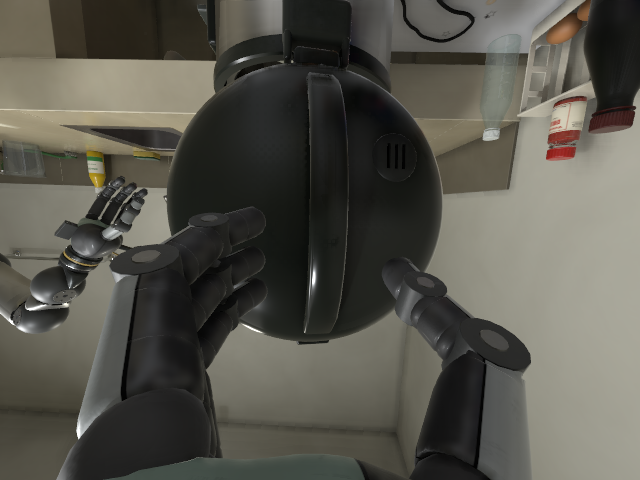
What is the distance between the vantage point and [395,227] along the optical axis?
21.3 centimetres

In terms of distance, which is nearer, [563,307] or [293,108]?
[293,108]

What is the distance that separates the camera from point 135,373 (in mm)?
39

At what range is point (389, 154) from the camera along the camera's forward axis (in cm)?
20.8

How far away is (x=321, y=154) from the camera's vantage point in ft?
0.534

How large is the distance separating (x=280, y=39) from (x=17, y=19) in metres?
0.877

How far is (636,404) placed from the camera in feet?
1.174

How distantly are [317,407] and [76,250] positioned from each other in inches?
59.30

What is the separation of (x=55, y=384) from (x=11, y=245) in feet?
2.984

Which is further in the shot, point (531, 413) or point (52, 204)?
point (52, 204)

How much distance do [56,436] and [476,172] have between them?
255.2 cm

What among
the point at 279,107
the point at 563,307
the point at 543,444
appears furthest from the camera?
the point at 543,444

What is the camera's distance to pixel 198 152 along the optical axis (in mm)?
195

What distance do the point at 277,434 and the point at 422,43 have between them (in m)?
1.936

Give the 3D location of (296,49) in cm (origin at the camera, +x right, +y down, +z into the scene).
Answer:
(-2.4, -19.2, 23.6)

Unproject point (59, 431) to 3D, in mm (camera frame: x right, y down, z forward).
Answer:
(-1568, 1153, 1407)

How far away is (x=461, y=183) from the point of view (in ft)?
2.740

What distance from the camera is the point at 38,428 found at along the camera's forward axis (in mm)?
1421

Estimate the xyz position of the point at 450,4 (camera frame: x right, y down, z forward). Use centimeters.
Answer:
(24.2, -43.6, 43.3)

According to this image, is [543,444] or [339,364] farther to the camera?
[339,364]

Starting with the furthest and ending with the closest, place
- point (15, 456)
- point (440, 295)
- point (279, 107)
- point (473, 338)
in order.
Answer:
point (15, 456)
point (279, 107)
point (440, 295)
point (473, 338)

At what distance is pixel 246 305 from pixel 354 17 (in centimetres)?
33.8

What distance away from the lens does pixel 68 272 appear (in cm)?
45.9
